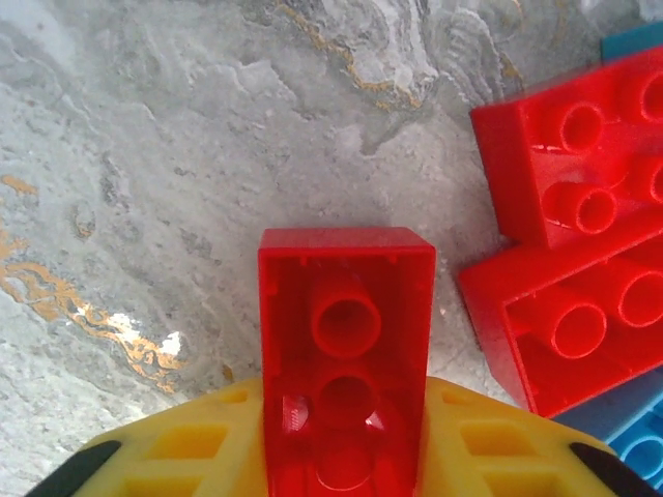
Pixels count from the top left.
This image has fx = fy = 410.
<question>With x increasing to the right across the image, is the x-coordinate of the small red lego at (346, 292) less than that of the light blue lego at (640, 38)?</question>
<answer>yes</answer>
<question>Is the light blue lego at (640, 38) in the direction the gripper goes when it moves left in the camera image?</question>
<answer>no</answer>
<question>If you index the photo as a matrix with rows counted from the top, does the light blue lego at (640, 38) sit in an earlier row than the small red lego at (346, 292)?</question>
<answer>yes</answer>
